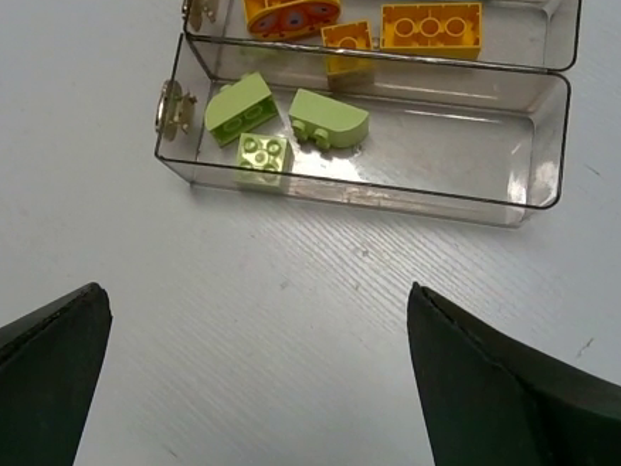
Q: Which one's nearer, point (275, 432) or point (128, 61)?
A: point (275, 432)
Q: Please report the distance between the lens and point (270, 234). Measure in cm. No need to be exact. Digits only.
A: 37
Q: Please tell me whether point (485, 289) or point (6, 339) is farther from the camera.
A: point (485, 289)
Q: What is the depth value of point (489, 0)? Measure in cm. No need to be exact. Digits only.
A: 38
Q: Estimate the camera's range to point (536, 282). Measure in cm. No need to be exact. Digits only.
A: 35
